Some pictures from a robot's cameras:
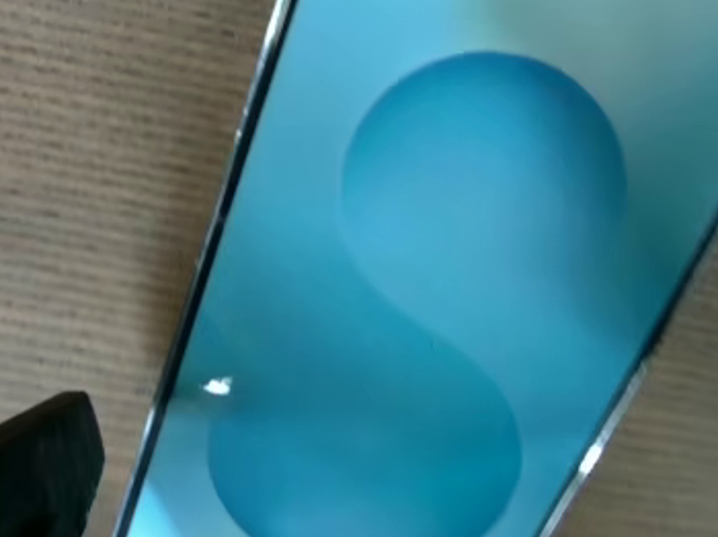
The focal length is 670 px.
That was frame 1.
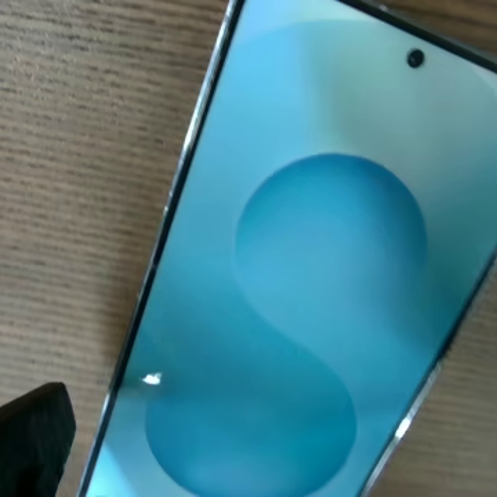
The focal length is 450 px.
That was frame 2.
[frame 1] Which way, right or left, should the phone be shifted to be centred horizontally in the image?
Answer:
left
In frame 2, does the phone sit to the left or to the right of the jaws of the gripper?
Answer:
right
